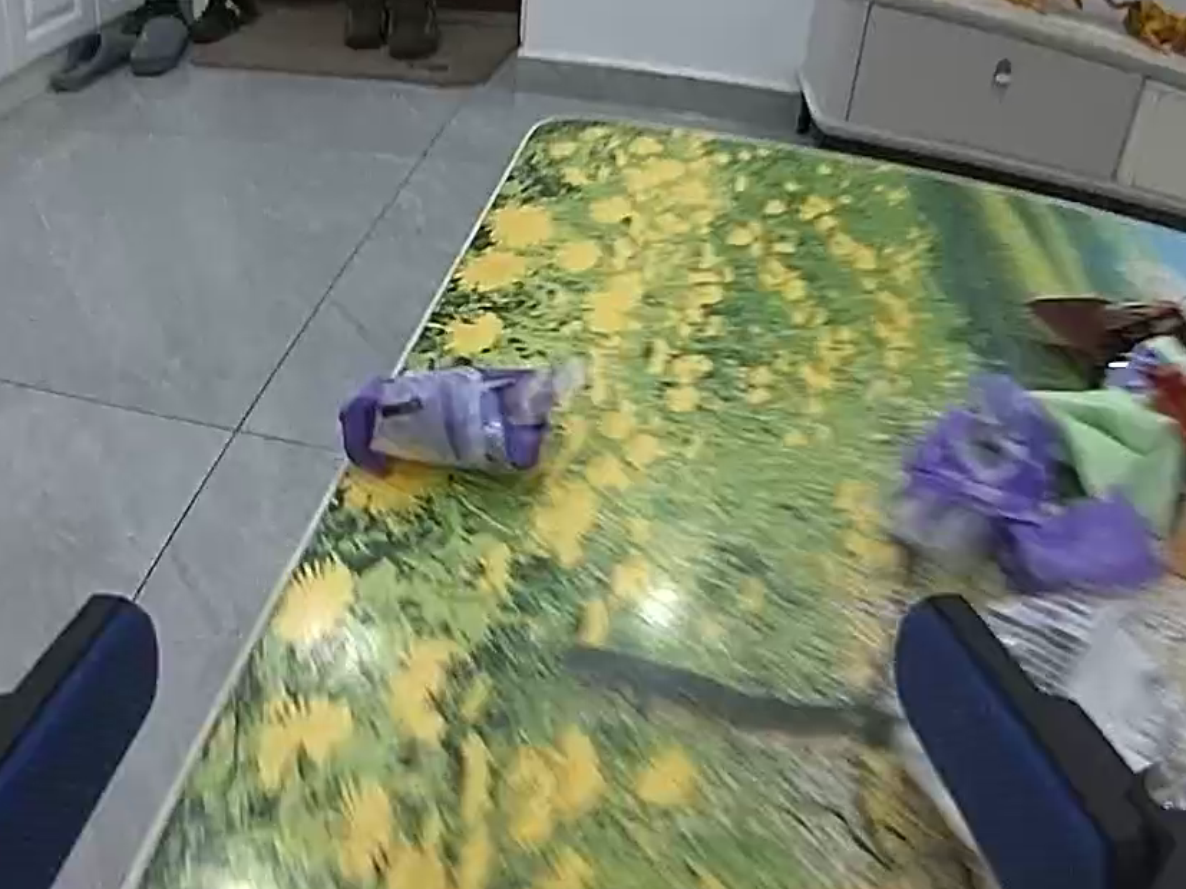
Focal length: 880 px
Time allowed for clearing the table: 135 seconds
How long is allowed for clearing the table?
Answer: The time allowed for clearing the table is 135 seconds.
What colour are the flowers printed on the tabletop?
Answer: Yellow
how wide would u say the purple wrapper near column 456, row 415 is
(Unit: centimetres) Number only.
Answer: 3.2
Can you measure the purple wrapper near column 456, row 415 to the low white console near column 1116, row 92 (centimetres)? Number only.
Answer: 165.2
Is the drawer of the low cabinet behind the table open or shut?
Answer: The drawer is shut.
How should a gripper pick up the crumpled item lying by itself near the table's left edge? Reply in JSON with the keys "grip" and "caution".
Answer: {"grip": "close gently around its middle", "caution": "avoid pushing it off the table edge"}
